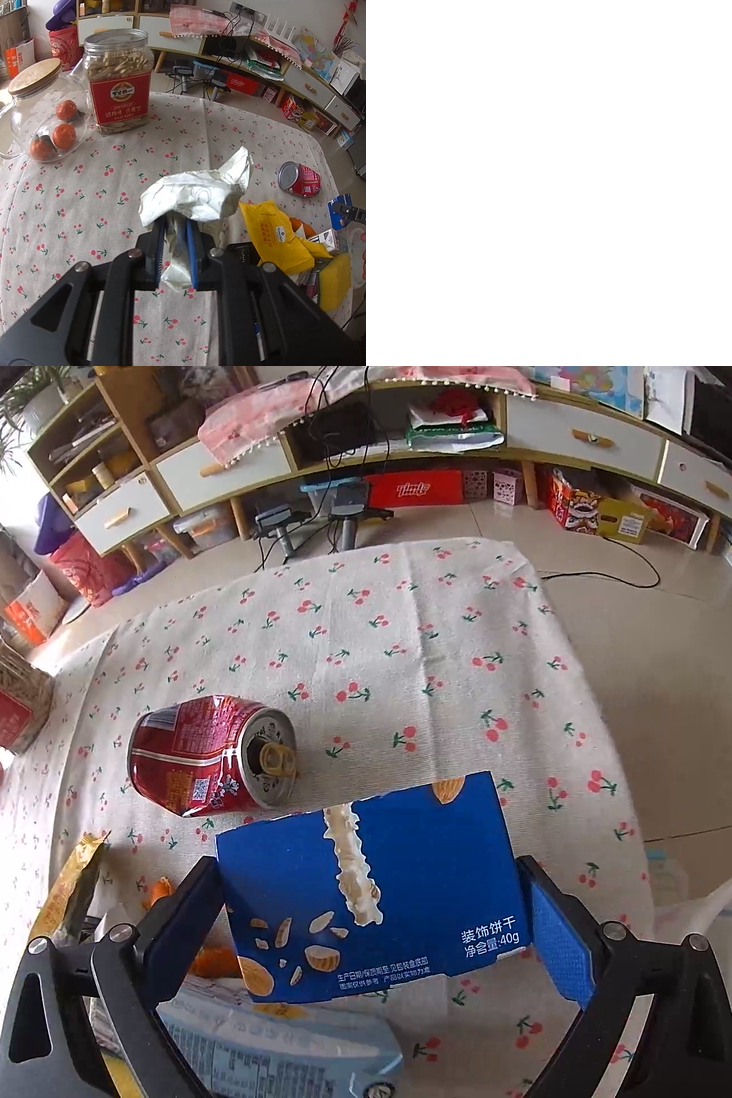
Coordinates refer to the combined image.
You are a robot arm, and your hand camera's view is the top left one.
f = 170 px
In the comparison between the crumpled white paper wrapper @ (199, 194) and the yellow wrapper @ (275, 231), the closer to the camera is the crumpled white paper wrapper.
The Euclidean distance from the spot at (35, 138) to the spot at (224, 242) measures 30.7 cm.
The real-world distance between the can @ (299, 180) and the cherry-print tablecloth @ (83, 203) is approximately 32.2 cm.
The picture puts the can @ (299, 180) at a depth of 24.0 cm.
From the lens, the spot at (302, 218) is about 25.5 cm away.
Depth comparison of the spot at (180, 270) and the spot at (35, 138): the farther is the spot at (35, 138).
